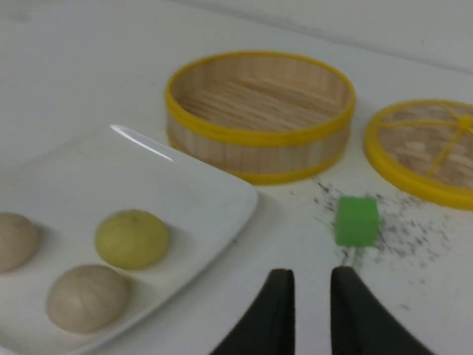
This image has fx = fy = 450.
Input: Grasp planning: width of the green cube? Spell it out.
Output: four centimetres
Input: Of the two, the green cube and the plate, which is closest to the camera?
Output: the green cube
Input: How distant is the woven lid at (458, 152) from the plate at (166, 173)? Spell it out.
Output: thirty-two centimetres
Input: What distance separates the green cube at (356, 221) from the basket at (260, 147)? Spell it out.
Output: twelve centimetres
